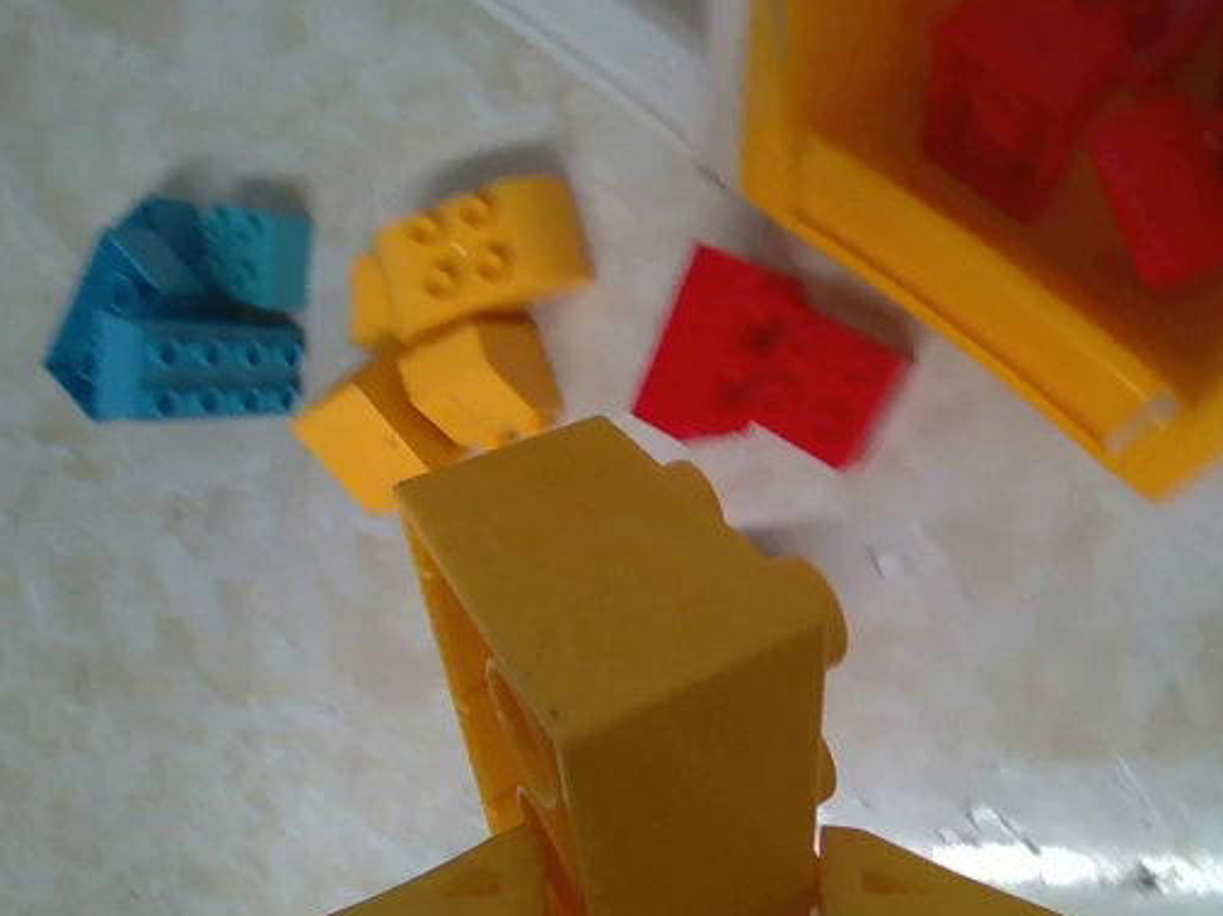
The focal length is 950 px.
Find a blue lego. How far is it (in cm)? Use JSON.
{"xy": [254, 250], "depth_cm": 32.4}
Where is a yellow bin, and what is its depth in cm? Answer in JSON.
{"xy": [1151, 378], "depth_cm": 18.2}
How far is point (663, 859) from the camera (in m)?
0.073
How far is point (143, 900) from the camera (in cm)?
44.7
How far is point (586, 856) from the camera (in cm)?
7.0
